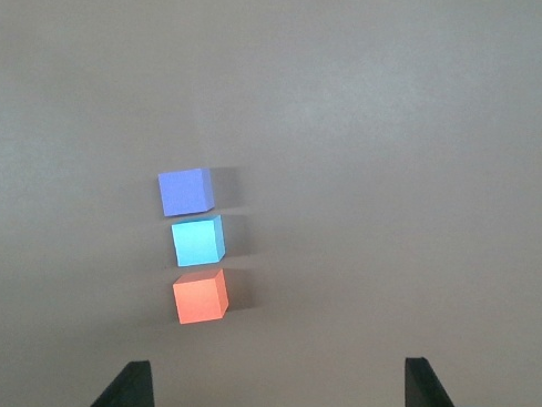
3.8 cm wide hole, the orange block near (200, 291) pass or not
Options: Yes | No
No
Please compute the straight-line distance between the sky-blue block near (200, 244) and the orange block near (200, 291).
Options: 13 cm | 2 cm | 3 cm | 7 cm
7 cm
